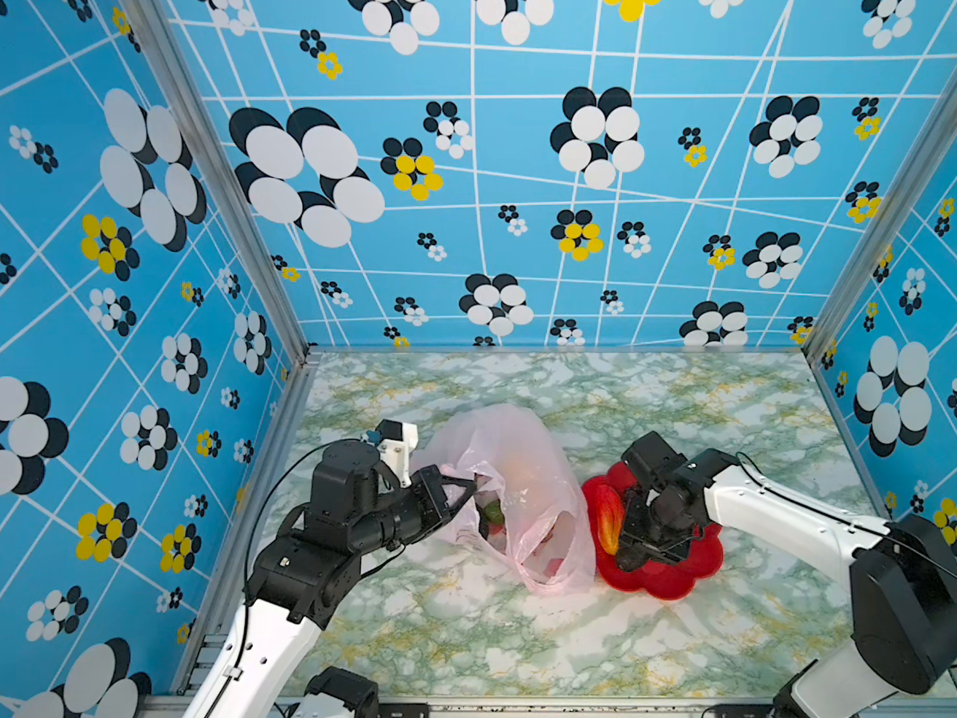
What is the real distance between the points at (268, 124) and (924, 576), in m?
1.074
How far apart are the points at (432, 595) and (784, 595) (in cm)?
57.3
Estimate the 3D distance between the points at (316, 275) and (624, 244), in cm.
63.6
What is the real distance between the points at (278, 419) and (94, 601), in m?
0.525
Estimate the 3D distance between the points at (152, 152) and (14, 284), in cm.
32.8
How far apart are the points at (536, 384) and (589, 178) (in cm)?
42.9
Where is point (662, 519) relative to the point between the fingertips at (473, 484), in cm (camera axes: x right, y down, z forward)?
25.6, 5.0, 2.0
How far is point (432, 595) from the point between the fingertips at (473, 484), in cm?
28.3
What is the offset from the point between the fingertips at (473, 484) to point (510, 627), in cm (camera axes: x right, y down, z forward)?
4.6, 24.9, 14.0
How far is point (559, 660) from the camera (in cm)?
81.6
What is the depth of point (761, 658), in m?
0.815
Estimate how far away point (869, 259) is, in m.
1.042
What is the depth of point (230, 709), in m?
0.427
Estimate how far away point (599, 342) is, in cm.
127.3
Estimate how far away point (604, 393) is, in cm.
115.1
